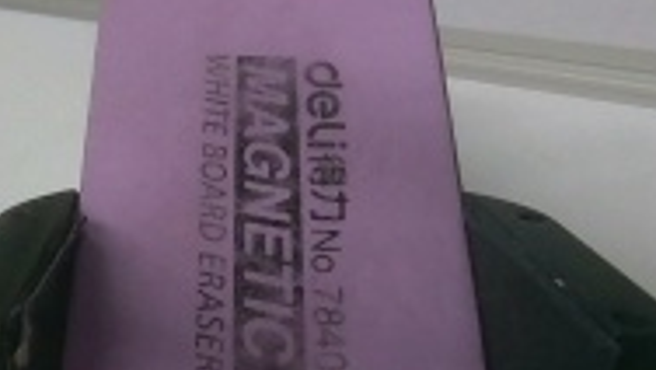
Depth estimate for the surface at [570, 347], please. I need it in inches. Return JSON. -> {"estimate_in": 2.9}
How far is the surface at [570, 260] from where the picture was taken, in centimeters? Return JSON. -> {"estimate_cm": 8.4}
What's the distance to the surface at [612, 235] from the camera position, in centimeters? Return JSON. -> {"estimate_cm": 19.2}
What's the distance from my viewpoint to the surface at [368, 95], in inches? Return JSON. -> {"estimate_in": 3.8}
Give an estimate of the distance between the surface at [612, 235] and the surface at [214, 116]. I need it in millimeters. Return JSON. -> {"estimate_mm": 128}
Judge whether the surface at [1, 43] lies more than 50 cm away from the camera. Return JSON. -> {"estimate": false}
